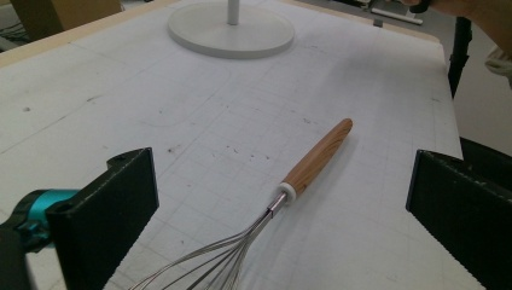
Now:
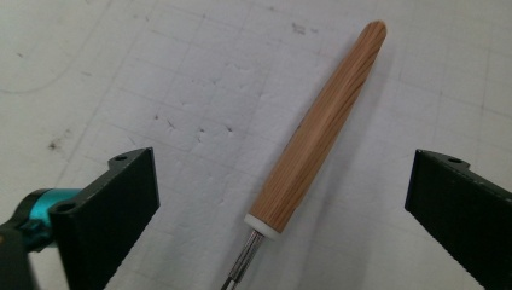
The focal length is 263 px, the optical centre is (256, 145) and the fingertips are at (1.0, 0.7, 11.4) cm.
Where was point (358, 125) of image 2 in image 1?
[339, 165]
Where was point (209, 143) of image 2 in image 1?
[256, 162]
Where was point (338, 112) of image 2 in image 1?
[328, 146]
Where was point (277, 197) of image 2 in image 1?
[296, 176]
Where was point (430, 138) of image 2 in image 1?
[382, 178]
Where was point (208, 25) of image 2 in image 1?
[259, 113]
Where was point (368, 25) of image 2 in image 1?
[343, 120]
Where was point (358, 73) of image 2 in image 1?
[337, 135]
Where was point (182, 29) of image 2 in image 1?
[245, 113]
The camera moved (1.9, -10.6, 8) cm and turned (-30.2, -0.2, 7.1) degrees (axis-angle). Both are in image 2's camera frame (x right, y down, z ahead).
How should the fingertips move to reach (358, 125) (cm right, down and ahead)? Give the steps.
In image 1: (339, 165)
Lens distortion: small
With the camera's turn undone = (339, 165) rotated by (30.2, 0.2, -7.1) degrees = (343, 5)
Shift in y = 5 - 125 = -120 px
Pixels from centre = 5 - 145 = -140 px
Depth = (focal length * move down - pixels from centre * move ahead) / shift = (263 * (-10.6) - (-140) * 8) / (-120) = (-2787.8 - (-1120)) / (-120) = -1667.8 / (-120) = 13.9 cm
Right of the camera = (x - centre x) * depth / focal length = (358 - 256) * 13.9 / 263 = 5.4 cm
Down from the camera = (y - centre y) * depth / focal length = (125 - 145) * 13.9 / 263 = -1.1 cm
From the fingertips = (right, down, depth) - fingertips = (5.4, -1.1, 13.9) - (1.0, 0.7, 11.4) = (4.4, -1.8, 2.5) cm
Is that point where the fingertips would close? no
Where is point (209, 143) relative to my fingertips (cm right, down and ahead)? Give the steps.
In image 1: (256, 162)
Lens distortion: small
With the camera's turn undone = (256, 162) rotated by (30.2, 0.2, -7.1) degrees = (250, 14)
Shift in y = 14 - 143 = -129 px
Pixels from centre = 14 - 145 = -131 px
Depth = (focal length * move down - pixels from centre * move ahead) / shift = (263 * (-10.6) - (-131) * 8) / (-129) = (-2787.8 - (-1048)) / (-129) = -1739.8 / (-129) = 13.5 cm
Right of the camera = (x - centre x) * depth / focal length = (209 - 256) * 13.5 / 263 = -2.4 cm
Down from the camera = (y - centre y) * depth / focal length = (143 - 145) * 13.5 / 263 = -0.1 cm
From the fingertips = (right, down, depth) - fingertips = (-2.4, -0.1, 13.5) - (1.0, 0.7, 11.4) = (-3.4, -0.8, 2.1) cm
Is that point where the fingertips would close? no
